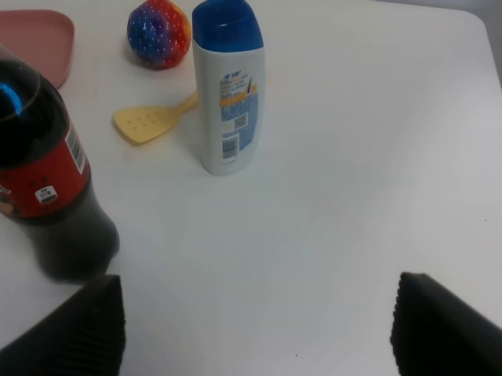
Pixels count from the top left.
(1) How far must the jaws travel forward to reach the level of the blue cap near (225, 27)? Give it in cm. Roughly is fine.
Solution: Approx. 25 cm
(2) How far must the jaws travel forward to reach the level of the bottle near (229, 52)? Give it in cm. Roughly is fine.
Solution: Approx. 25 cm
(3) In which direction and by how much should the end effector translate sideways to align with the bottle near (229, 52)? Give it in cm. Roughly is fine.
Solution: 1 cm to the left
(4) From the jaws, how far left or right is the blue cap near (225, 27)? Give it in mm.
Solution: 14 mm to the left
